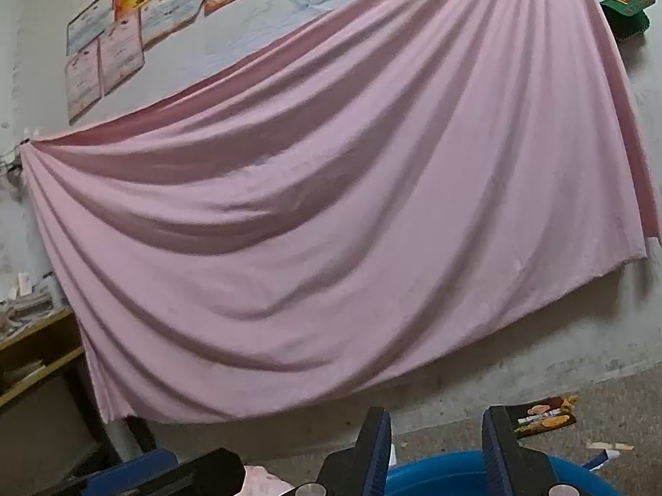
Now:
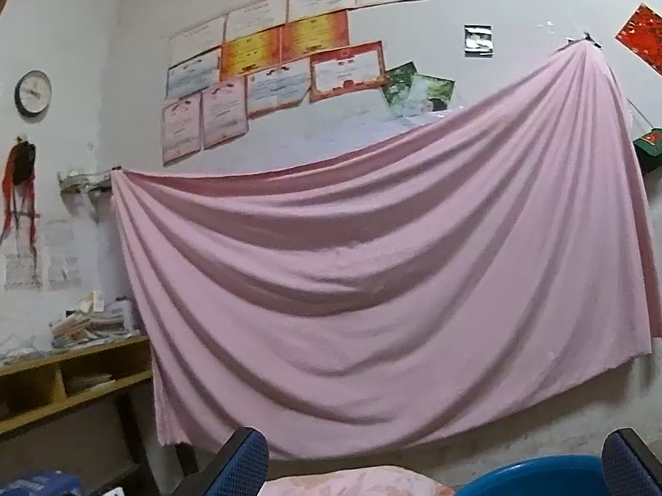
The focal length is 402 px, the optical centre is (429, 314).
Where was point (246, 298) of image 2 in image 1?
[158, 245]
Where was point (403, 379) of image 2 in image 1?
[338, 312]
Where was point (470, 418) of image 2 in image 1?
[426, 349]
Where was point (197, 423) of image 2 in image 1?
[133, 393]
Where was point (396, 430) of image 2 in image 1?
[339, 373]
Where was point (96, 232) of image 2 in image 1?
[21, 211]
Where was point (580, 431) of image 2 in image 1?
[567, 355]
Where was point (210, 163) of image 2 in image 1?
[111, 108]
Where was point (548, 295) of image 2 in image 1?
[508, 190]
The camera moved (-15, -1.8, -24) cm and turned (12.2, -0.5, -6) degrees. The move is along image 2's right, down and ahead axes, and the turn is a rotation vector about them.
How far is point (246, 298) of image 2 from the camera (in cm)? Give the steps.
Match in image 1: (158, 245)
Lens distortion: too large to triangulate
Estimated depth ≈ 121.6 cm
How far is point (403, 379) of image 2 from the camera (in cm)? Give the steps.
Match in image 1: (338, 312)
Lens distortion: small
Without the rotation = (338, 312) rotated by (-12.2, 0.5, 6) degrees = (336, 389)
Shift in x = 336 - 403 = -67 px
Pixels from centre = 336 - 429 = -93 px
Depth = (focal length * move right - pixels from centre * move ahead) / shift = (402 * (-15) - (-93) * (-24)) / (-67) = (-6030 - 2232) / (-67) = -8262 / (-67) = 123.3 cm
